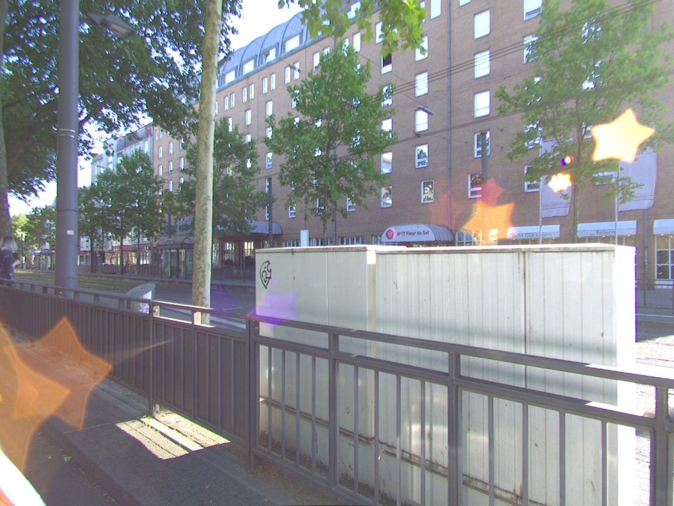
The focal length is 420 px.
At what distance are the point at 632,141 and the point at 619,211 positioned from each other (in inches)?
305

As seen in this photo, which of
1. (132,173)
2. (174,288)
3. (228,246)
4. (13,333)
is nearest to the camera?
(13,333)

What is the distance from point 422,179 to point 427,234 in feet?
18.2

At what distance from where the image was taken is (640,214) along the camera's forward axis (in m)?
23.4

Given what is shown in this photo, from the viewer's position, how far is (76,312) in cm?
499

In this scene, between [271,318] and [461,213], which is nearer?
[271,318]

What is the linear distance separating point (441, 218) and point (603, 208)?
10.3 meters

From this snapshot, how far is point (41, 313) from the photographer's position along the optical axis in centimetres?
607

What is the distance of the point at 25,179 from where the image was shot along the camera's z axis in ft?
119

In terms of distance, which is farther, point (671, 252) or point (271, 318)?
point (671, 252)

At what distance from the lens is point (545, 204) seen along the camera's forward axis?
22.4 metres

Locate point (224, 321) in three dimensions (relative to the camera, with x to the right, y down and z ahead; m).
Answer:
(-2.66, 1.58, 9.86)

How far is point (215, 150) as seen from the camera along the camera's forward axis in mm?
4331

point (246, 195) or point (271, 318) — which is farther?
point (246, 195)

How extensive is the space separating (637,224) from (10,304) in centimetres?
2766

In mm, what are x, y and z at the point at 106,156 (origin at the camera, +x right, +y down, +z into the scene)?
(-14202, -5779, 25641)

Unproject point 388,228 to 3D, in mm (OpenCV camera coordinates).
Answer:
(3785, -1773, 31386)

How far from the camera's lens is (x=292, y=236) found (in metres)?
42.8

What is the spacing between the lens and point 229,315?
500 inches

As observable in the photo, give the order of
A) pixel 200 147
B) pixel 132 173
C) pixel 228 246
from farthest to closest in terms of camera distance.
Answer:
pixel 228 246 > pixel 132 173 > pixel 200 147

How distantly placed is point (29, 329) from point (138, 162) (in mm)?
37143

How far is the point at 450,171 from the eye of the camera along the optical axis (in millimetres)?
31078

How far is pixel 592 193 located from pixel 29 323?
90.1 feet
